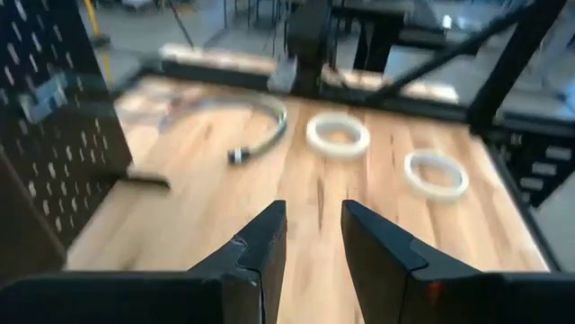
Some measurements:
> how much deeper in the frame is the point at (x=331, y=181) than the point at (x=406, y=252)
Measure in centimeters. A rough figure will do.
39
> Under 44 centimeters from the camera, the point at (x=429, y=46)? Return a boolean.
False
> Find the distance between the point at (x=406, y=252) and the point at (x=273, y=176). Measure in centimeters. A rough figure will do.
39
> Camera-to-point at (x=523, y=96) range, in centimeters? A rough figure will do.
271
> Say the depth of the point at (x=369, y=20). Measure in centimeters. A rough figure will do.
103
